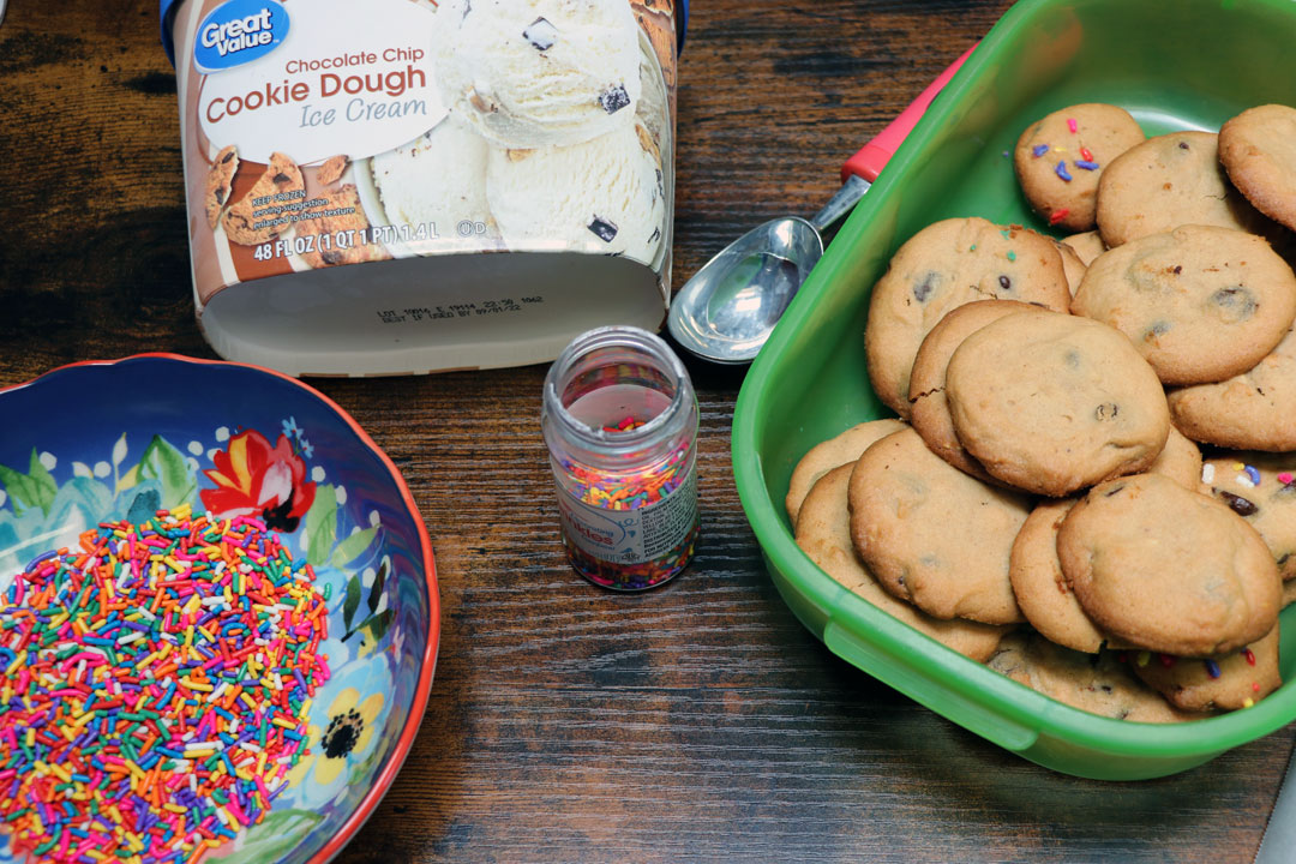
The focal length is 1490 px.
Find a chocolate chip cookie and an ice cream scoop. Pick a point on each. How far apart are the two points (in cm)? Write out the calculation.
Chocolate chip cookie: at (1054, 403), depth ≈ 42.5 cm
Ice cream scoop: at (779, 256), depth ≈ 54.0 cm
Gap in the image plane ≈ 8.8 cm
Depth gap = 54.0 - 42.5 = 11.5 cm
Straight-line distance = √(gap in the image plane² + depth gap²) = √(8.8² + 11.5²) = 14.5 cm
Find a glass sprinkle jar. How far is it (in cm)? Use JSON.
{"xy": [624, 456], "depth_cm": 43.6}
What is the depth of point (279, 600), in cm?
47.9
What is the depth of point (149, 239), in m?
0.554
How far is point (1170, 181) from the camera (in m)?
0.494
